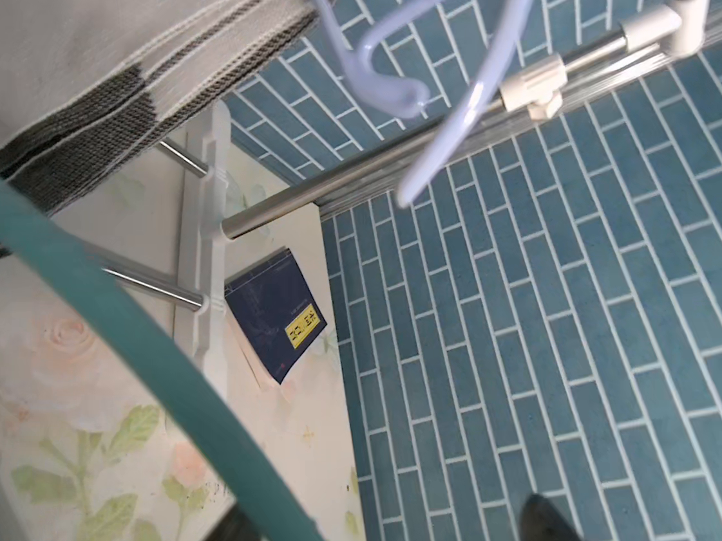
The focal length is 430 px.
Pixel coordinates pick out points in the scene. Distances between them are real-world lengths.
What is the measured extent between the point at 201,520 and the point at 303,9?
1.368 feet

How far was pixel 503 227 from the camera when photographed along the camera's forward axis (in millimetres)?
688

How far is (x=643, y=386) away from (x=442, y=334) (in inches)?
11.26

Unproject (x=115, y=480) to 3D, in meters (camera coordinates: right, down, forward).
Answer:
(-0.191, 0.154, 0.359)

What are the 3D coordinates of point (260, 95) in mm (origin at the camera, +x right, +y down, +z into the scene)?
(-138, -227, 604)

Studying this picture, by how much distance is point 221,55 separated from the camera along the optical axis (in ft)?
0.526

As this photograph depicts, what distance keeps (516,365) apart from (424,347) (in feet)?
0.495

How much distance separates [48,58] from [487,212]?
2.071 feet

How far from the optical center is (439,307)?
28.14 inches

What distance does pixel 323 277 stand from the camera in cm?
76.7

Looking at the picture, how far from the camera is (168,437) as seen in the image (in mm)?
410

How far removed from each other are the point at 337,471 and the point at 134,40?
1.962ft

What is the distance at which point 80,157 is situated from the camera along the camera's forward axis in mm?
190

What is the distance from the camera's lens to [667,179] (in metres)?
0.580

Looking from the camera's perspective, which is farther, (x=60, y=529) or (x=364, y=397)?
(x=364, y=397)

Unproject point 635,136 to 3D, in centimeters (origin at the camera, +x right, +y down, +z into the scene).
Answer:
(41.1, -18.6, 61.3)

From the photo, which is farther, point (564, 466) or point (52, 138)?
point (564, 466)

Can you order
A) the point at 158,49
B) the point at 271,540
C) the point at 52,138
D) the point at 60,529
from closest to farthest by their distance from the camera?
the point at 271,540 < the point at 158,49 < the point at 52,138 < the point at 60,529

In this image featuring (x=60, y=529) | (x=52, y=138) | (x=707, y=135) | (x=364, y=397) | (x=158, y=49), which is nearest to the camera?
(x=158, y=49)

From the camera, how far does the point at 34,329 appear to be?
34.1cm

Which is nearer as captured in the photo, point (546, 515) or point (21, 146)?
point (546, 515)

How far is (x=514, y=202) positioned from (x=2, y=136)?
0.643 m

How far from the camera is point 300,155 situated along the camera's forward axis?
0.739 metres
